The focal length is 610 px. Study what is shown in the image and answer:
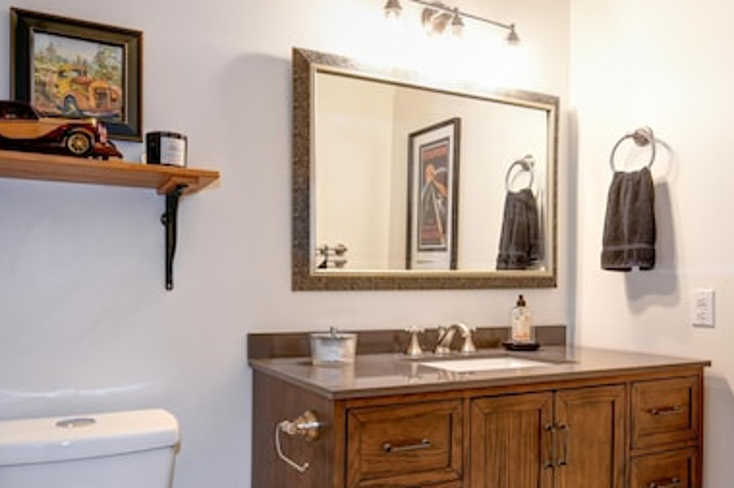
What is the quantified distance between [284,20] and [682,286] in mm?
1543

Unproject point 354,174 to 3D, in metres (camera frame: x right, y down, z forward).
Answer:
(-0.04, -0.22, 1.97)

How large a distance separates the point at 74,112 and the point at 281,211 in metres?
0.62

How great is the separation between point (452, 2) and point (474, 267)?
3.12ft

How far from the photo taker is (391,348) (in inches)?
79.1

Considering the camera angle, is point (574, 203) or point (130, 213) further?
point (574, 203)

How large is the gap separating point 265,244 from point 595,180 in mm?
1313

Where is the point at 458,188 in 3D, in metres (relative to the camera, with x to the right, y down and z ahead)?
(0.32, -0.19, 2.18)

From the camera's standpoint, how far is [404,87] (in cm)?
208

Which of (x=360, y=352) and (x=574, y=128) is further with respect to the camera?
(x=574, y=128)

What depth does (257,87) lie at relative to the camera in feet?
6.09

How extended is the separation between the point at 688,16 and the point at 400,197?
1111 mm

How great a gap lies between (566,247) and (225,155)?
1.39 meters

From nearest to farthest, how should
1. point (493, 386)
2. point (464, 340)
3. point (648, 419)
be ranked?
1. point (493, 386)
2. point (648, 419)
3. point (464, 340)

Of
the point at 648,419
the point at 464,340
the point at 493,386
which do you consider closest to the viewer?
the point at 493,386

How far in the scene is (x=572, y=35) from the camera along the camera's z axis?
247cm

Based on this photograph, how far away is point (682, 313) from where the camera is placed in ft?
6.60

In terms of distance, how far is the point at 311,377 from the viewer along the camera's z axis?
1.47 m

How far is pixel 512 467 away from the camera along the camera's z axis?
151 centimetres

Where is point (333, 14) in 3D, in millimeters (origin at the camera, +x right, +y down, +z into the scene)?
(-109, -735, 1996)

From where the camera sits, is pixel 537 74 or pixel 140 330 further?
pixel 537 74

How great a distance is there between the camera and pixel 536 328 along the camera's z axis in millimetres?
2319

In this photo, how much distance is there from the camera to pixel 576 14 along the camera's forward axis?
2456mm
